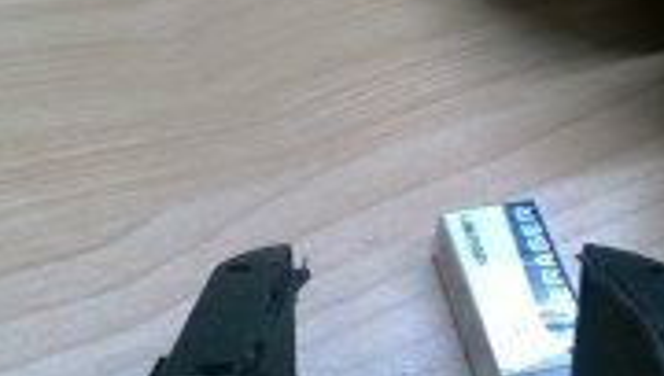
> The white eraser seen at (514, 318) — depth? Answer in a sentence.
I'd estimate 12.5 cm.
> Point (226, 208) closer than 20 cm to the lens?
yes
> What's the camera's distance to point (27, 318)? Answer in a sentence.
It's 13.7 cm away.
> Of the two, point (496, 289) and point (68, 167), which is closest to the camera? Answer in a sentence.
Pretty sure it's point (496, 289).
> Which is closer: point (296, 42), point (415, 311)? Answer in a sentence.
Point (415, 311) is nearer.
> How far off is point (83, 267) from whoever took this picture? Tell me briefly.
14.4 cm.
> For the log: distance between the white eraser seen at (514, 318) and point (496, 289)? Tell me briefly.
Close to 0.6 cm.
